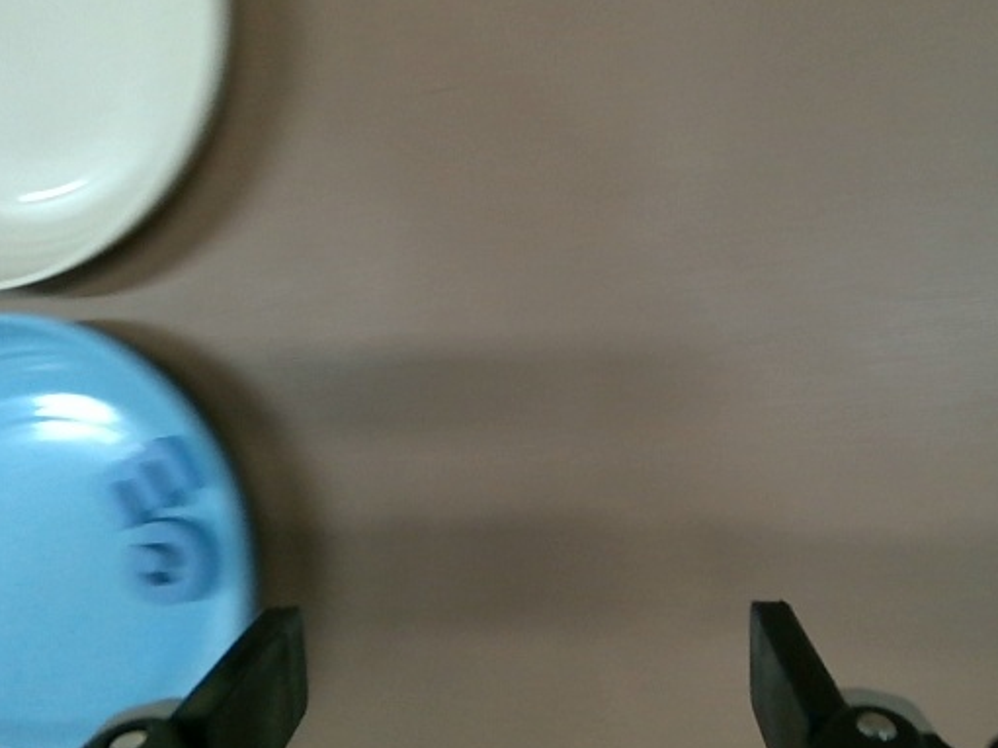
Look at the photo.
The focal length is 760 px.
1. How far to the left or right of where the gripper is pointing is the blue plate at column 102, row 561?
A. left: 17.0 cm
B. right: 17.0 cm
A
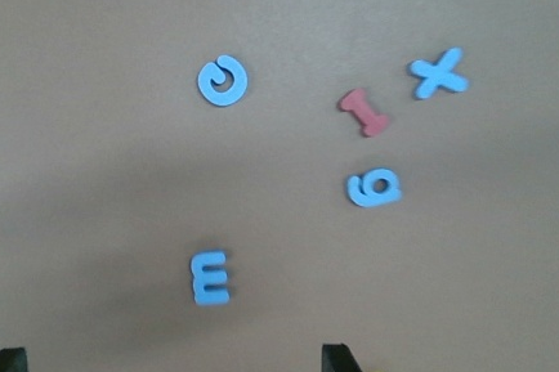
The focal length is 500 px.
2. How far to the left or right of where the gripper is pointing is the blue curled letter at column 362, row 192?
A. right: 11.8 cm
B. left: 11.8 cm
A
